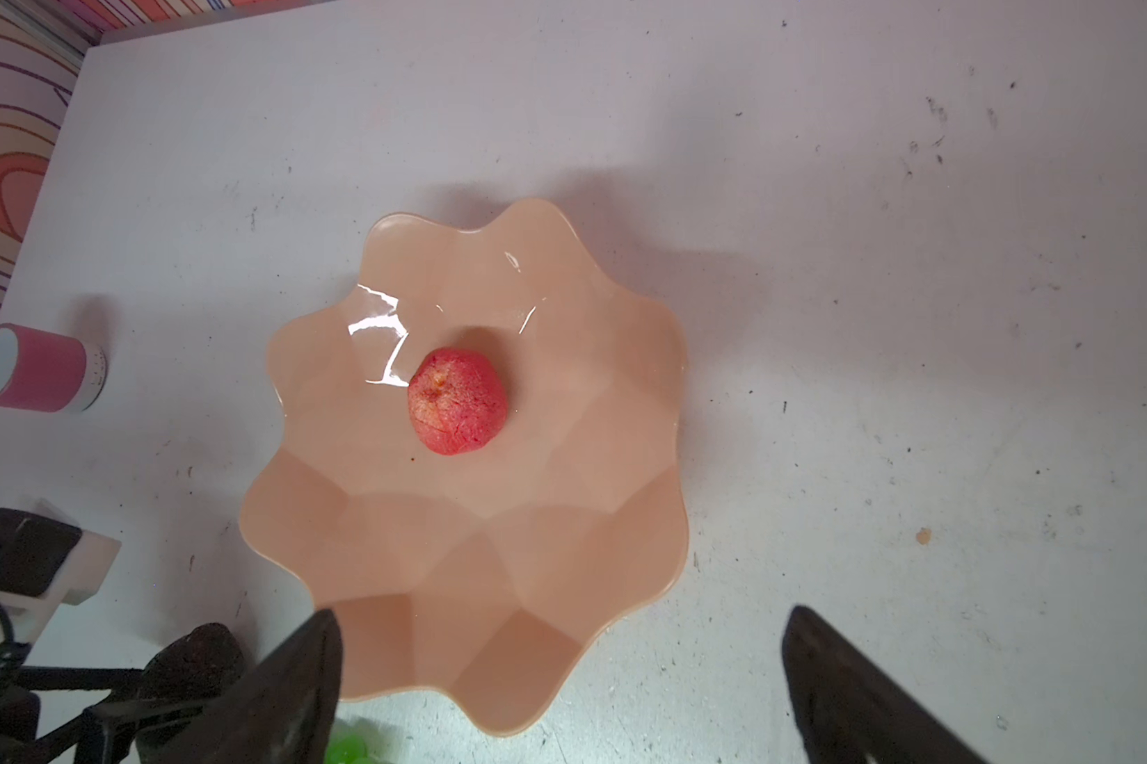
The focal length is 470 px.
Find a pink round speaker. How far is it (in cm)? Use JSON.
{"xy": [32, 370], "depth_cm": 37.3}
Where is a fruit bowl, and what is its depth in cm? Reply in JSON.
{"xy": [477, 558], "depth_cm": 27.6}
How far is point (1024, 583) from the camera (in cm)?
21.9
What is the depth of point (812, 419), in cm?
25.7
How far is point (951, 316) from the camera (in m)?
0.250
